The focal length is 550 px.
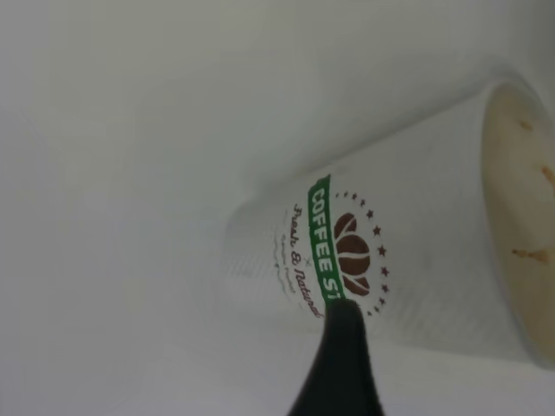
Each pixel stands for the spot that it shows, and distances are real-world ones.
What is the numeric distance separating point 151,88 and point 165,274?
0.377ft

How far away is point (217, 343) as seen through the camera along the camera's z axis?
340mm

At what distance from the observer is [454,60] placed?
22.7 centimetres

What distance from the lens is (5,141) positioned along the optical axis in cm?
38.5

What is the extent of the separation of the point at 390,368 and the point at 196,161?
0.501 feet

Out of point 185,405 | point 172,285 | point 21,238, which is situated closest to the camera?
point 172,285

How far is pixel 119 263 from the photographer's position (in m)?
0.36

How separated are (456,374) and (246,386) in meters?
0.13

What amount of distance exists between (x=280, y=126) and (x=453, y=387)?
154 millimetres

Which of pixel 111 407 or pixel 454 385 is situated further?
pixel 111 407

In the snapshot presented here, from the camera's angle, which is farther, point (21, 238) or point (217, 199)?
point (21, 238)

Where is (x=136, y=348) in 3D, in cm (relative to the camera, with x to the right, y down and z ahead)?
(-9.7, 9.7, 37.9)

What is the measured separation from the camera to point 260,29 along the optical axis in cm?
26.7

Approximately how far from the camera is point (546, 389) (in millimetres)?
244

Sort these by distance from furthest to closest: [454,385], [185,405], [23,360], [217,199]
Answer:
[23,360], [185,405], [217,199], [454,385]

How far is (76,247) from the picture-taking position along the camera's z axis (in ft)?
1.25

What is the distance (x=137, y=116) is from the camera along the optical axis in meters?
0.32

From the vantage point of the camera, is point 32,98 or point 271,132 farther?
point 32,98

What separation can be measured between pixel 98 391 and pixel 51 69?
0.769 feet

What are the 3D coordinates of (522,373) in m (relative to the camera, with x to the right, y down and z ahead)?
(0.111, 0.075, 0.248)

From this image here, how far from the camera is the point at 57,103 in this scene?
0.35 m

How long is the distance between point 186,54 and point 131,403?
0.831 ft

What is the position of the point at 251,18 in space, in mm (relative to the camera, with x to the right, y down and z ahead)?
(-13, -92, 268)
